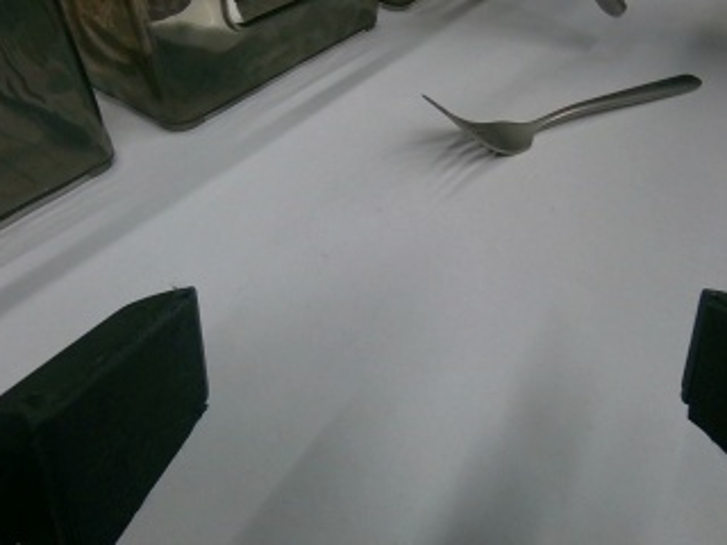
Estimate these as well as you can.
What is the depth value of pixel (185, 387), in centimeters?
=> 8.4cm
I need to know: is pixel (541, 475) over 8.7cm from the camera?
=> yes
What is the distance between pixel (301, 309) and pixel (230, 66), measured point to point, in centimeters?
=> 11.9cm
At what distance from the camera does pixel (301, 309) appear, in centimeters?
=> 15.7cm
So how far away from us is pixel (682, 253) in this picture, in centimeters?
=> 18.2cm
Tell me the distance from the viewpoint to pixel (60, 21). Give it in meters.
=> 0.155m
